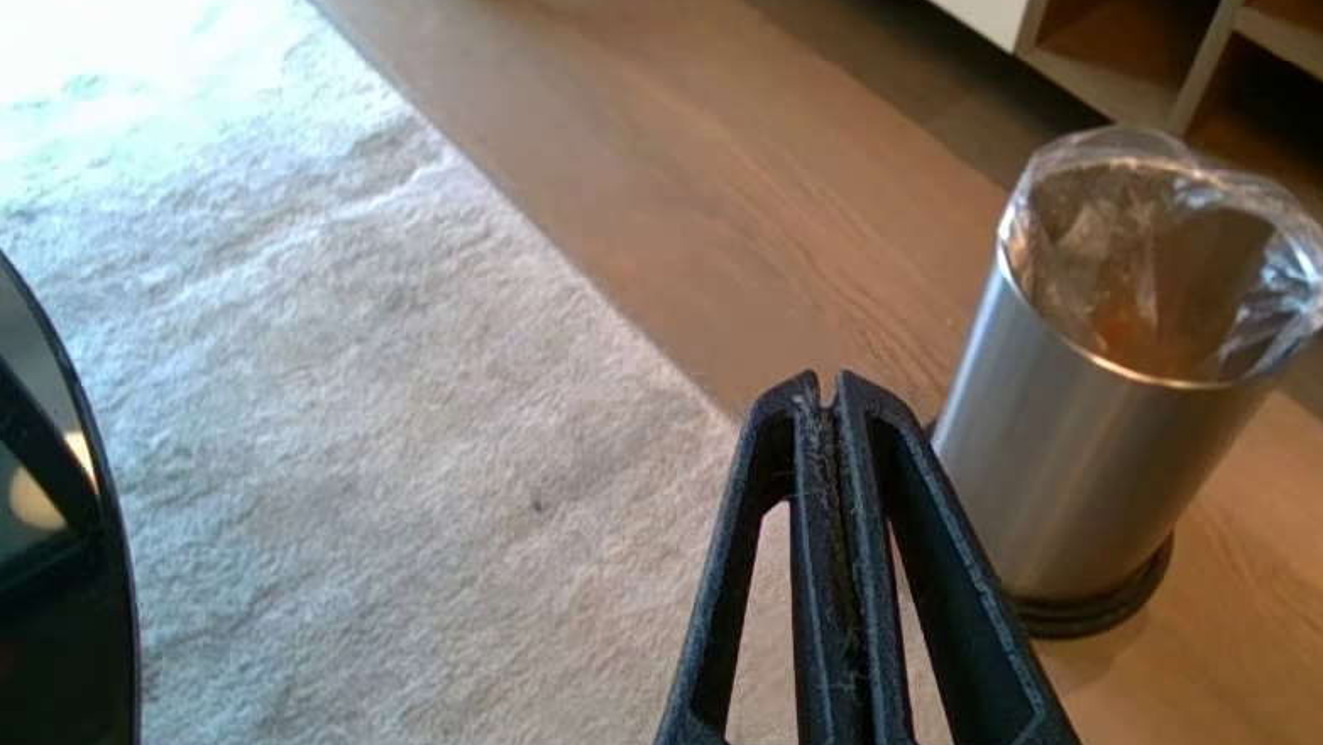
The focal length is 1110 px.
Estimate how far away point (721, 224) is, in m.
1.108
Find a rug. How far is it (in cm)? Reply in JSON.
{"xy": [418, 451], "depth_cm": 94.1}
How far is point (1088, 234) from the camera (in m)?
0.750
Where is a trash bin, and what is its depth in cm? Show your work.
Position in the image: (1171, 273)
Edge pixels: (985, 296), (1222, 453)
Size in pixels = √((1222 - 985)² + (453 - 296)²) = 284 px
Real size ≈ 17.8 cm
Distance = focal length · real size / size in pixels = 1110 · 17.8 / 284 = 69.6 cm
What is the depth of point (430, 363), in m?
0.996
